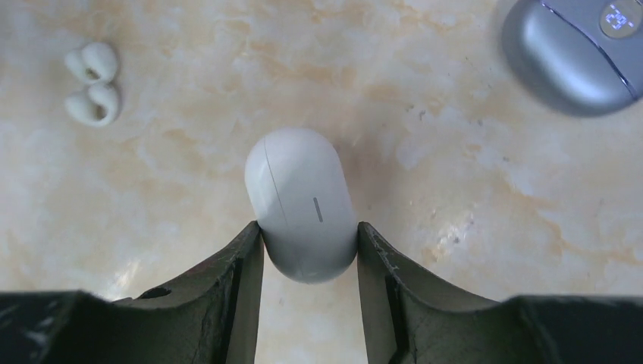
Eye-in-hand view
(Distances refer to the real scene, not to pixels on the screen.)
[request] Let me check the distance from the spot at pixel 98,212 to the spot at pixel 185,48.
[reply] I get 117 mm.
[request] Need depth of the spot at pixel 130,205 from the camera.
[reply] 201 mm from the camera.
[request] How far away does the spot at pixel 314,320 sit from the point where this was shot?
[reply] Estimated at 190 mm.
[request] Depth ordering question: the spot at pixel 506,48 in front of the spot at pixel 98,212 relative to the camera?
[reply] yes
